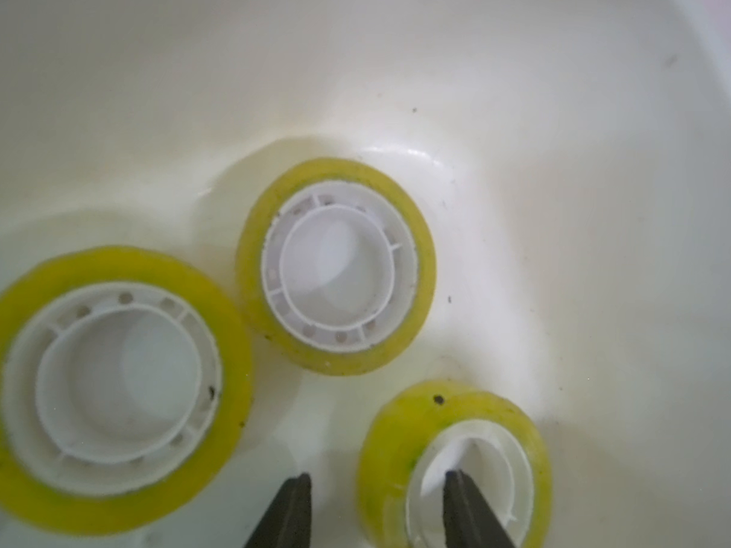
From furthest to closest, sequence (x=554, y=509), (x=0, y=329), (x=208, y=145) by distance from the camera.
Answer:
(x=554, y=509) → (x=208, y=145) → (x=0, y=329)

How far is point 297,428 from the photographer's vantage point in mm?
101

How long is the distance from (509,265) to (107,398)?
0.10 metres

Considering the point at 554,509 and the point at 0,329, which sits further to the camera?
the point at 554,509

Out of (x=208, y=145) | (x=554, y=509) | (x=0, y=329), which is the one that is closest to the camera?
(x=0, y=329)

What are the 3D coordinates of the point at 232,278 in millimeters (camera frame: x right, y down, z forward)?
(-31, 1, 97)

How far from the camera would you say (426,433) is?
0.09 meters

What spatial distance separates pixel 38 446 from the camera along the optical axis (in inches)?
2.99

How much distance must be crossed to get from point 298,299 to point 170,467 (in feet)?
0.13

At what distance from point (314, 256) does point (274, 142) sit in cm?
2.8

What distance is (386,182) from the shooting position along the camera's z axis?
0.329ft

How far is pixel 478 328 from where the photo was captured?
0.383 ft

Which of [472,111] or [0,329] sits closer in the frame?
[0,329]

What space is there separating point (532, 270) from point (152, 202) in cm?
10.3

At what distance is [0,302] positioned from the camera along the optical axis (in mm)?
76

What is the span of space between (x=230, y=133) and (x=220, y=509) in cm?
8.2

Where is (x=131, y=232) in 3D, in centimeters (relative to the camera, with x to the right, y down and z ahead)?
(-5.2, -0.9, 9.2)

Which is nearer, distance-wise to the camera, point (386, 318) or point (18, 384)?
point (18, 384)

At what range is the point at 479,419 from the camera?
95 mm

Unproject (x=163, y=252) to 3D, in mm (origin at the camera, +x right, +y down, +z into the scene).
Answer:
(-46, -5, 93)

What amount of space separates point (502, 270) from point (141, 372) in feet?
0.31

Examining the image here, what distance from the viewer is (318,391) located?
10.3 centimetres

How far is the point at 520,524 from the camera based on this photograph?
3.94 inches
